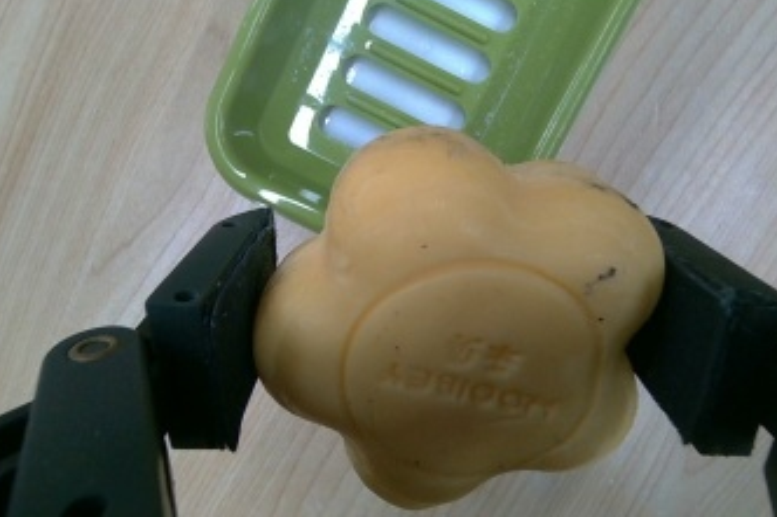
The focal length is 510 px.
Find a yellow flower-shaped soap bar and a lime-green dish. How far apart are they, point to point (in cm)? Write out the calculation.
Yellow flower-shaped soap bar: pixel (452, 312), depth ≈ 6.1 cm
Lime-green dish: pixel (387, 43), depth ≈ 16.1 cm
Offset across the image ≈ 7.1 cm
Depth offset = 16.1 - 6.1 = 10.0 cm
Straight-line distance = √(offset across the image² + depth offset²) = √(7.1² + 10.0²) = 12.3 cm
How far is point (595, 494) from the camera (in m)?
0.188
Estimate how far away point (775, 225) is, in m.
0.172
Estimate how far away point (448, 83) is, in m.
0.162
